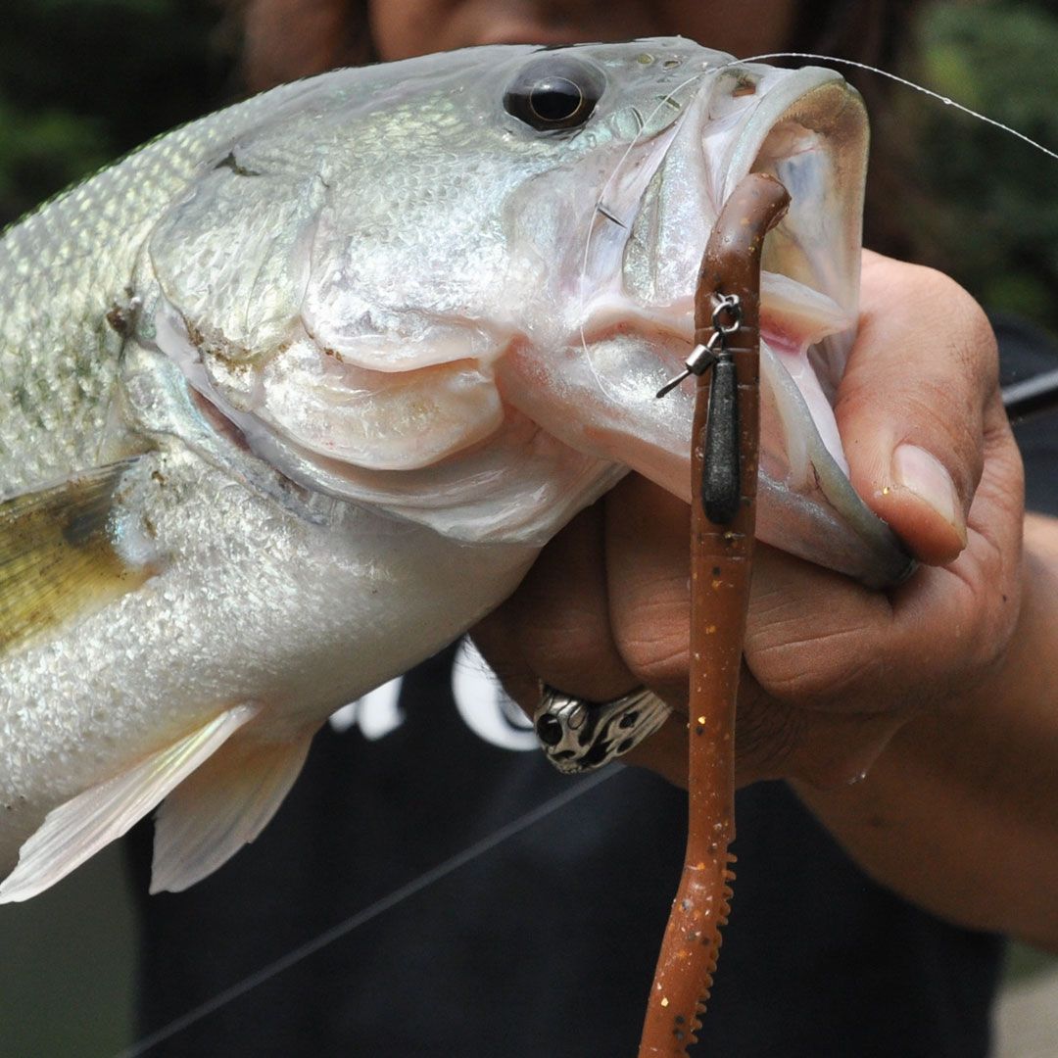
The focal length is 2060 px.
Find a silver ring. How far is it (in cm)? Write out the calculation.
Position in the image: (594, 727)
Endpoints: (537, 736), (671, 711)
Size in the image = √((671 − 537)² + (736 − 711)²) = 136 px
Physical size ≈ 2.4 cm
Depth = focal length × physical size ÷ size in the image = 2060 × 2.4 ÷ 136 = 36.4 cm
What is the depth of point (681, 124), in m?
0.314
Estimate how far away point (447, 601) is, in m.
0.344
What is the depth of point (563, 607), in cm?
35.4
